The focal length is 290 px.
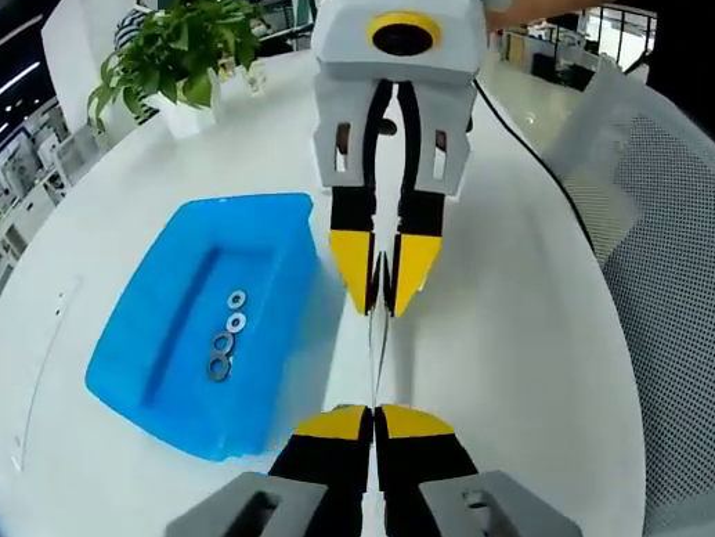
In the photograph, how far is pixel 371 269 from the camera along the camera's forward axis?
15.3 centimetres

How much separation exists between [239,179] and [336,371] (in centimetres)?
27.1

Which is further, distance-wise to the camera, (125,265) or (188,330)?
(125,265)

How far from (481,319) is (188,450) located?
0.178 metres

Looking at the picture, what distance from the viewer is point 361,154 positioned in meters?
0.139

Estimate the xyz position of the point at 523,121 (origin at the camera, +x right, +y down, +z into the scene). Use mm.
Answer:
(1598, -1456, 2258)

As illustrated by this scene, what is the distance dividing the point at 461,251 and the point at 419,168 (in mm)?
98

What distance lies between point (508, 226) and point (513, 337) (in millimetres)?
106

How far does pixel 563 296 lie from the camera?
17.3 cm

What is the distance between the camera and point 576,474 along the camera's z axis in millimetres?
97

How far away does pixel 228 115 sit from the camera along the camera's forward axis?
543mm

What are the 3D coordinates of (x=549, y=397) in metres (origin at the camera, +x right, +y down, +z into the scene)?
(0.111, 0.076, 0.131)

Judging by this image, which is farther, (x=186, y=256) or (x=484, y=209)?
(x=484, y=209)

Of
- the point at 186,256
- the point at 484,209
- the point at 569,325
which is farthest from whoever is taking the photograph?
the point at 484,209

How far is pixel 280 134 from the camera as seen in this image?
402 millimetres

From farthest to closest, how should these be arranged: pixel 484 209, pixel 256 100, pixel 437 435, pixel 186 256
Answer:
pixel 256 100
pixel 484 209
pixel 186 256
pixel 437 435

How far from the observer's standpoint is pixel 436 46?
0.088 m

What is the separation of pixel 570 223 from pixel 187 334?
341 mm

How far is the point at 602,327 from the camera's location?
151 millimetres

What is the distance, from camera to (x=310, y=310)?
193mm

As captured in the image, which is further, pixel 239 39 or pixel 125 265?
pixel 239 39

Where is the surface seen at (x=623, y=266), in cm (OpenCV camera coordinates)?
(27.1, -0.4, 20.7)

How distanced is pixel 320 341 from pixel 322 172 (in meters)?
0.101
